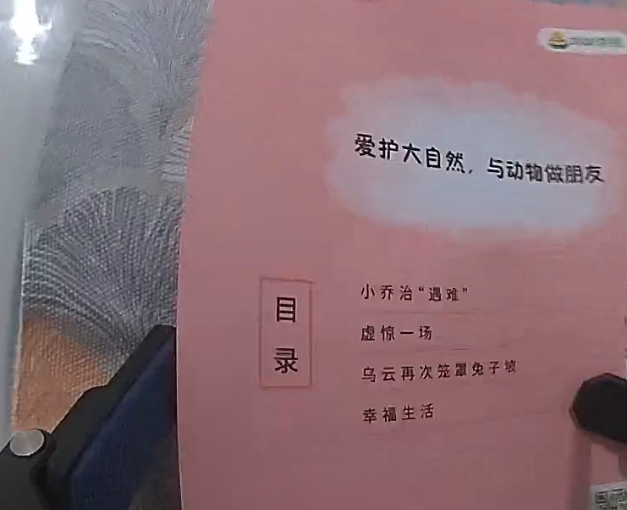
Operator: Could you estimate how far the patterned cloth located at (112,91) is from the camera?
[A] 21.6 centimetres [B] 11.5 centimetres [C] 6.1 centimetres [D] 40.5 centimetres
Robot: B
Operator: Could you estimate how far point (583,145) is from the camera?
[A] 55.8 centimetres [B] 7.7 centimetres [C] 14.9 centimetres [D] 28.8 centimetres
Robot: C
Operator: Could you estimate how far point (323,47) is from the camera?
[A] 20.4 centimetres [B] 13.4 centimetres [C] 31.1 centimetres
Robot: B
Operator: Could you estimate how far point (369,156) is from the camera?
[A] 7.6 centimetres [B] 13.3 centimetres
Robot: B
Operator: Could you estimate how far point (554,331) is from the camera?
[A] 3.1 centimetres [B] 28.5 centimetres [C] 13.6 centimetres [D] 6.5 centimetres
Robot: C
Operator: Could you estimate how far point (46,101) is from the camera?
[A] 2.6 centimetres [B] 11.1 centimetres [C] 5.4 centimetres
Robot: B
